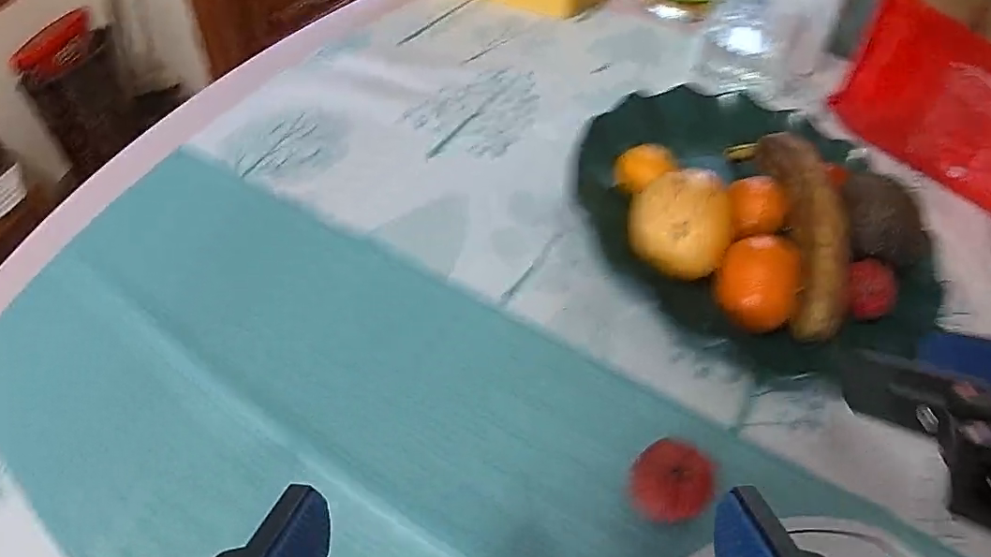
After exchanging the two side halves of this picture, would the right half contain the part of the dark green scalloped plate at (x=692, y=124)? -> no
Say the dark green scalloped plate at (x=692, y=124) is blown rightward. Does it drift toward the middle or the edge of the image? -> the edge
